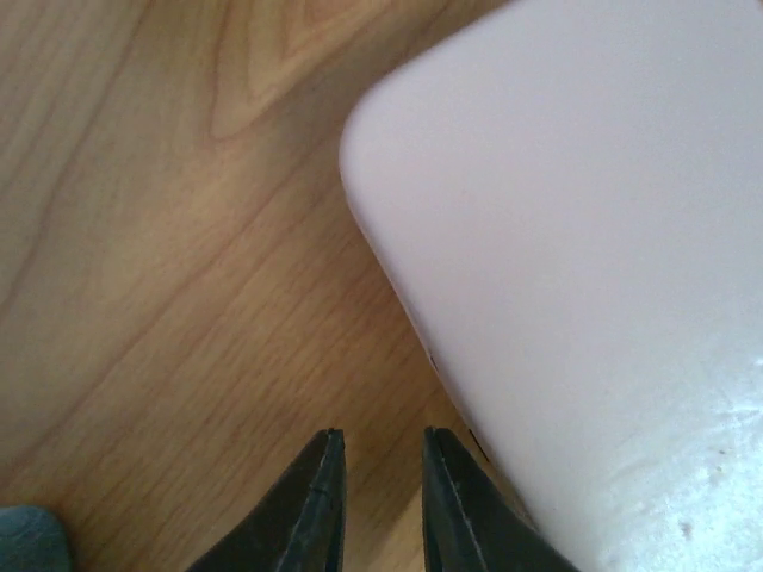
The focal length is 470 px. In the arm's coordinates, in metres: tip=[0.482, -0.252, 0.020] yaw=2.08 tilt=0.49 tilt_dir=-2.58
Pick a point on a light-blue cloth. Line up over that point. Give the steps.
Light-blue cloth: at (32, 536)
Spot straight below the gripper: (385, 449)
Offset right in the picture ≈ -0.070 m
Offset up in the picture ≈ -0.015 m
Picture right, in the arm's axes = (cos(yaw), sin(yaw)) = (cos(2.08), sin(2.08)) = (-0.487, 0.873)
Picture up, in the arm's axes = (-sin(yaw), cos(yaw)) = (-0.873, -0.487)
Move = offset right × picture right + offset up × picture up = -0.070 × (-0.487, 0.873) + (-0.015) × (-0.873, -0.487) = (0.047, -0.054) m
Goal = tip + move = (0.482, -0.252) + (0.047, -0.054) = (0.529, -0.306) m
Length of the move = √(0.047² + (-0.054)²) = 0.072 m
Lined up already (within 0.02 m)? 0.072 ≥ 0.02, so no
